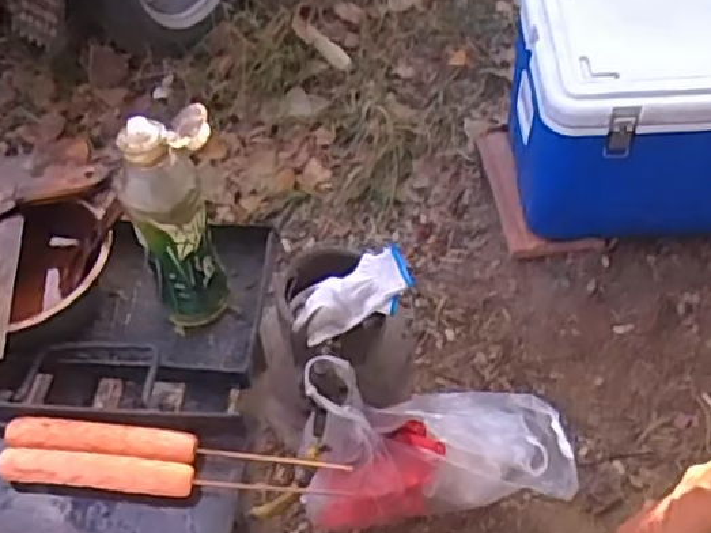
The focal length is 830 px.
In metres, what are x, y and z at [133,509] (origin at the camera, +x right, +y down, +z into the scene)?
(-0.183, 0.201, 0.676)

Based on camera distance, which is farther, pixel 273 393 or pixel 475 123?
pixel 475 123

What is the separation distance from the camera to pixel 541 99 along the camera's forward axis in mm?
1339

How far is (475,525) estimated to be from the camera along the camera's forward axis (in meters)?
1.34

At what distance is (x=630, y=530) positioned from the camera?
2.005 ft

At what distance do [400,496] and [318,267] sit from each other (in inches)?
14.49

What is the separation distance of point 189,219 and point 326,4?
1457 millimetres

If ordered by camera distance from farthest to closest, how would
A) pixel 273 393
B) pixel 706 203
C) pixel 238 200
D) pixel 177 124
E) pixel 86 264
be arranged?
pixel 238 200, pixel 706 203, pixel 273 393, pixel 86 264, pixel 177 124

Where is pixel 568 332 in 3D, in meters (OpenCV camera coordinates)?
(0.396, 0.124, 1.538)

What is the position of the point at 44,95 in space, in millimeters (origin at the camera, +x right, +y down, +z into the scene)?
(-730, -399, 1956)

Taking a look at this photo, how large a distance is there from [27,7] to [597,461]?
137.5 cm

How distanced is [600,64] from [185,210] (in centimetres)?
90.2

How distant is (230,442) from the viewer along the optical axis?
686mm

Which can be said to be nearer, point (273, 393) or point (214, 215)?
point (273, 393)

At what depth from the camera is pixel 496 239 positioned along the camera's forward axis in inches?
65.60

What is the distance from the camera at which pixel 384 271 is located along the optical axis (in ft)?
3.71

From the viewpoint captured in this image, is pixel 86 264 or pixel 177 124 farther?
pixel 86 264

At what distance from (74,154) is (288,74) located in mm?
533

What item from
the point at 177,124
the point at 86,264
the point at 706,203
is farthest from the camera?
the point at 706,203

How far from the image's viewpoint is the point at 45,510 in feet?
2.24

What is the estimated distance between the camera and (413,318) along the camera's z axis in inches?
62.28

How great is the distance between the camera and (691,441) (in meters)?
1.38

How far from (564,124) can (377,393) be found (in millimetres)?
537
